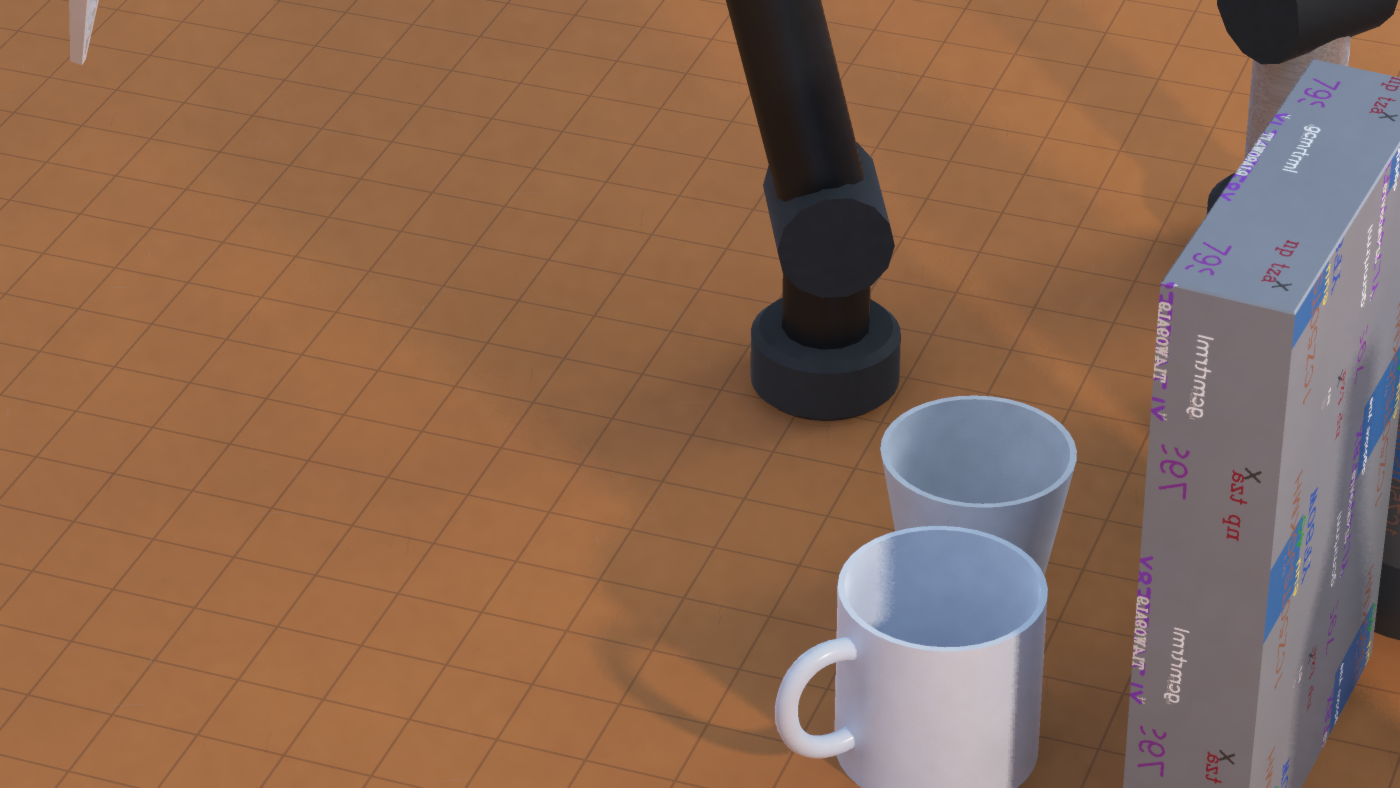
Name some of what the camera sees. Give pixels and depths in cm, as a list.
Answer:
- cup [980, 469]: 191.2 cm

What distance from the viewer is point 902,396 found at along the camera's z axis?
6.694 feet

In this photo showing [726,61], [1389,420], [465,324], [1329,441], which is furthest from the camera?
[726,61]

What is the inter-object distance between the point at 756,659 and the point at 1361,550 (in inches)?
11.09

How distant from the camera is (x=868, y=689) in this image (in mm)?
1753

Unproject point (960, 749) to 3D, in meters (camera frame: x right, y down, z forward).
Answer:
(0.113, 0.154, 1.754)

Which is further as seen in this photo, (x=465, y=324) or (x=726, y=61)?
(x=726, y=61)

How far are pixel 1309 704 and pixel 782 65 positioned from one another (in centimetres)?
40.2

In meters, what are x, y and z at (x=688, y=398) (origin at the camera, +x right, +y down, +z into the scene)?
(-0.006, 0.002, 2.039)

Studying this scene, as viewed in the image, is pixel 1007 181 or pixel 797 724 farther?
pixel 1007 181

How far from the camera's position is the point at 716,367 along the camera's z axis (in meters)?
2.06

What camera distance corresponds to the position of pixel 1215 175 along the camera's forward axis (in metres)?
2.22

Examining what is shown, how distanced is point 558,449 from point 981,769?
33.5 cm

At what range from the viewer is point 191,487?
197.6cm

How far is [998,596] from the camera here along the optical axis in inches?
71.05

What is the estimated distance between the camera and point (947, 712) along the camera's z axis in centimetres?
174.2

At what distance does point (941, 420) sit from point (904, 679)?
198mm

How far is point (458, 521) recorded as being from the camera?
76.85 inches
